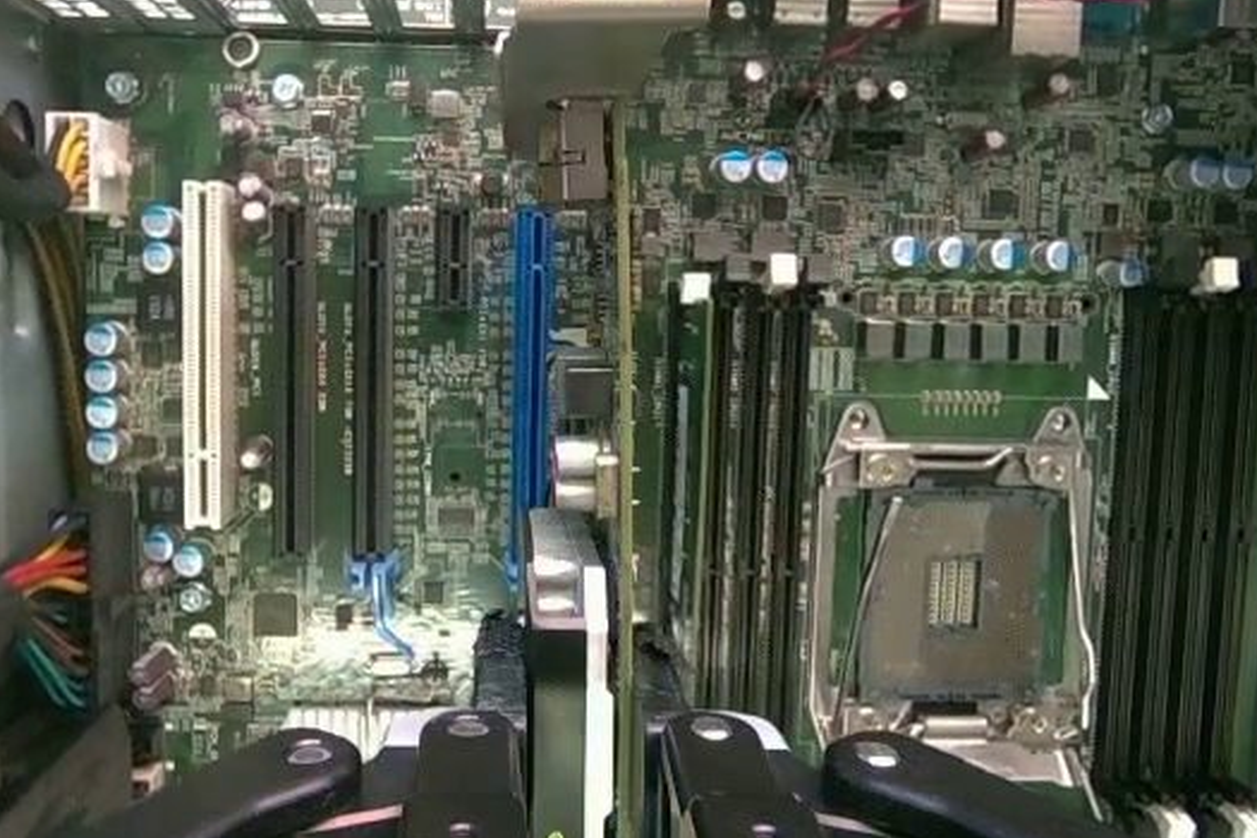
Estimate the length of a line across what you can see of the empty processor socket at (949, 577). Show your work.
True span: about 7.7 cm
Edges: (944, 716), (954, 439)
Span in pixels = sqrt((954 - 944)^2 + (716 - 439)^2) = 277 px
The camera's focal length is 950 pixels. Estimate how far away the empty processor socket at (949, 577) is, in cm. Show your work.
Distance = focal length * true span / span in pixels = 950 * 7.7 / 277 = 26.4 cm
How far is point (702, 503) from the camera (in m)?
0.249
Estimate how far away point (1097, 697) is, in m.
0.259
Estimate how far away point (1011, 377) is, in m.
0.252
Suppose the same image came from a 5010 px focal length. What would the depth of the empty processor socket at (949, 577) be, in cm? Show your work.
Distance = focal length * true span / span in pixels = 5010 * 7.7 / 277 = 139.3 cm
